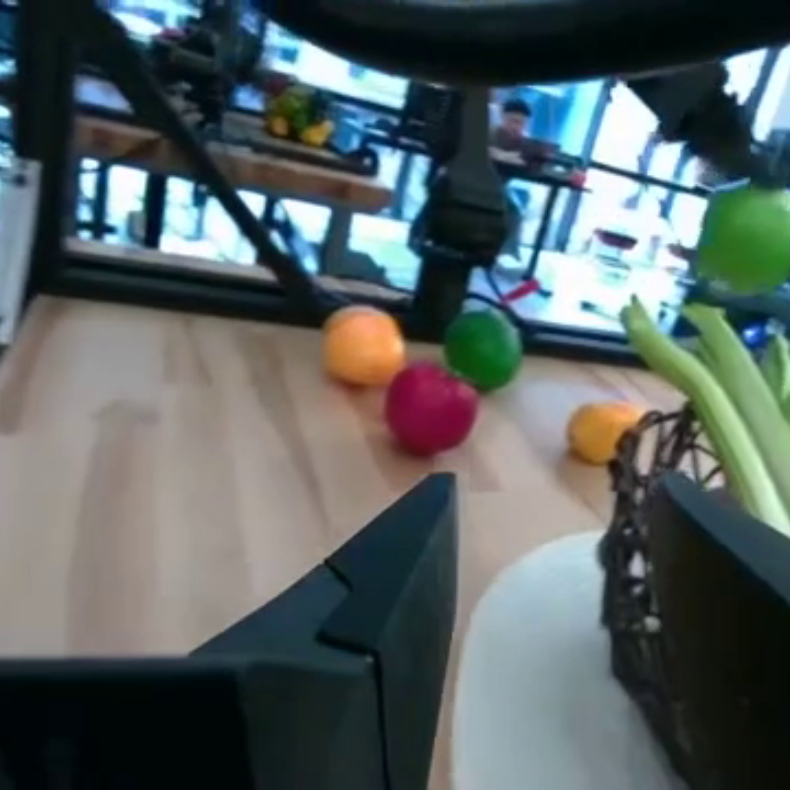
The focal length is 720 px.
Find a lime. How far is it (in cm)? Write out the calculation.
Location: (483, 343)
Edges: (451, 326), (517, 370)
Size in pixels = sqrt((517 - 451)**2 + (370 - 326)**2) = 79 px
True size ~ 7.2 cm
Distance = focal length * true size / size in pixels = 720 * 7.2 / 79 = 65.6 cm
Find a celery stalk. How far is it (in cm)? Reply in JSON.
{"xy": [668, 358], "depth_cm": 40.3}
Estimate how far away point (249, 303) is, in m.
0.664
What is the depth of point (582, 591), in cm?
41.5
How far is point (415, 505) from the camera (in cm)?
9.2
